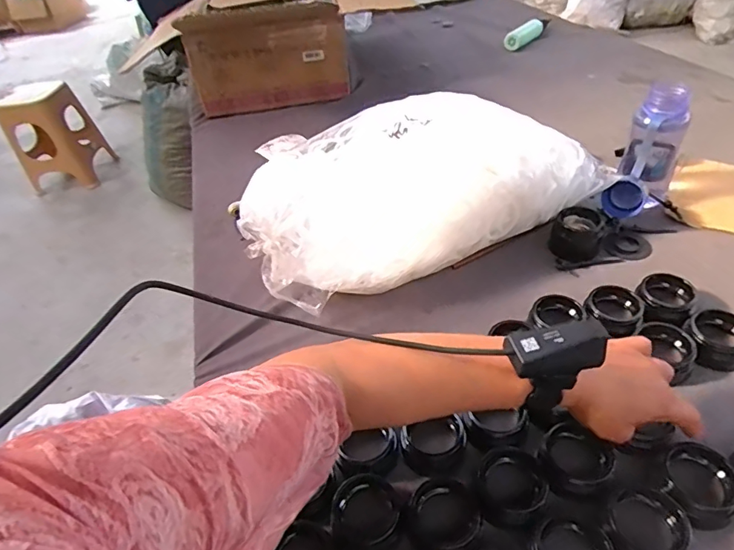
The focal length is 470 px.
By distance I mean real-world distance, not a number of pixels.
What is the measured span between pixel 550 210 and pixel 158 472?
1.961 ft

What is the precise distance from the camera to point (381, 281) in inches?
23.85

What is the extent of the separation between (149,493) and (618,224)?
70.4 cm

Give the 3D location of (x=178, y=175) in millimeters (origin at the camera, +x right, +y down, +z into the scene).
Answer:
(-899, -476, 2239)

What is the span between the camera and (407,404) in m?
0.369

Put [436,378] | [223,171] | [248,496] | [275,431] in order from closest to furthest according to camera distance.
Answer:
1. [248,496]
2. [275,431]
3. [436,378]
4. [223,171]

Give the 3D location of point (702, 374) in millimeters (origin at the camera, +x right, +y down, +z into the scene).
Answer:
(370, 109, 516)

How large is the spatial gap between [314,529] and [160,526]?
242 millimetres

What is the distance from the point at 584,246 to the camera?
66.6cm

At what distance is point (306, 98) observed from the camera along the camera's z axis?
1.262m

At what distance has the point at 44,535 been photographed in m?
0.175

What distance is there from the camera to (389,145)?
0.645 metres

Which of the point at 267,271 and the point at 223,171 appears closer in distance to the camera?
the point at 267,271

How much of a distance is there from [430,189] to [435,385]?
0.314 metres

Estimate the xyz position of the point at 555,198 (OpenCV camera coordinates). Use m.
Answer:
(0.261, -0.106, 0.649)

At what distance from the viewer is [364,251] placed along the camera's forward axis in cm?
61.0

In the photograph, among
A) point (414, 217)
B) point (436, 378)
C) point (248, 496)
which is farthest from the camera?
point (414, 217)

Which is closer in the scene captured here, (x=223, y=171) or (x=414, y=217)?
(x=414, y=217)

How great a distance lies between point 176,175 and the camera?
2.255 metres

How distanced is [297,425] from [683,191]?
0.747 metres

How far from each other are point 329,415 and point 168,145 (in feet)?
7.214

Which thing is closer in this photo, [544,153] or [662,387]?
[662,387]

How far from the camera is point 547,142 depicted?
652mm
